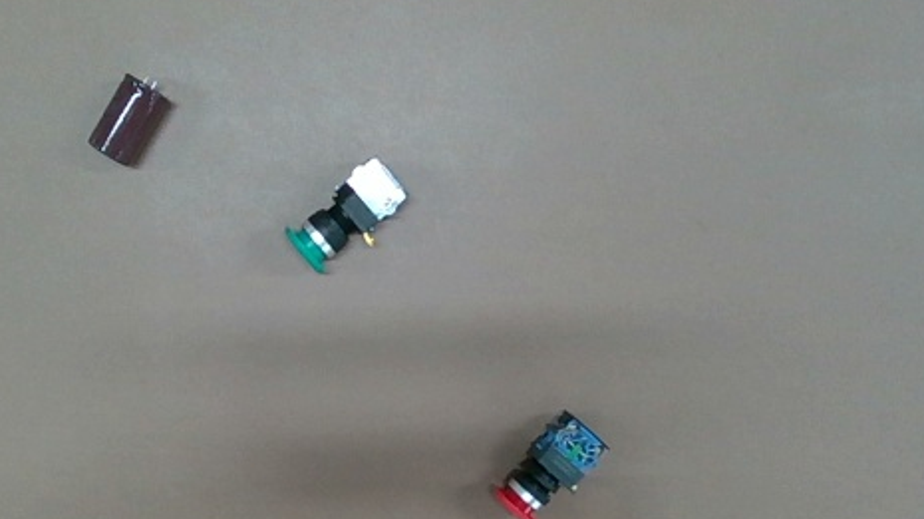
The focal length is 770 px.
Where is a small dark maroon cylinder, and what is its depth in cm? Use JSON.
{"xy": [130, 122], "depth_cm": 48.2}
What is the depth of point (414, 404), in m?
0.543
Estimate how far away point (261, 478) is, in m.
0.553
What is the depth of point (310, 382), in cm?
54.0
